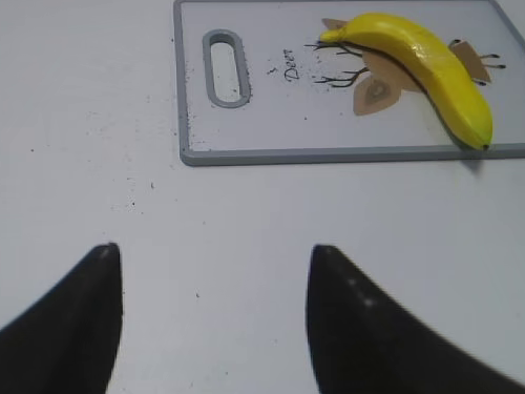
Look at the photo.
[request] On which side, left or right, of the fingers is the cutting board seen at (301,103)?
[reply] Right.
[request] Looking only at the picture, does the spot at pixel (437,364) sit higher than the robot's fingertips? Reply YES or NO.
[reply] NO.
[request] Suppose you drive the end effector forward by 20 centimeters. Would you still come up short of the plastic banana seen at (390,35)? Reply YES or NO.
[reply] YES.
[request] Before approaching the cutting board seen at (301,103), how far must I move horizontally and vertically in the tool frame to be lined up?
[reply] 8.4 centimeters to the right; 5.6 centimeters down.
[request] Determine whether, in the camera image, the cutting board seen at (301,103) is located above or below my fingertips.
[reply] Above.
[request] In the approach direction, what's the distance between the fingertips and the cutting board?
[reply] 35.5 centimeters.
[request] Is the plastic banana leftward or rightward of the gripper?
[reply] Right.
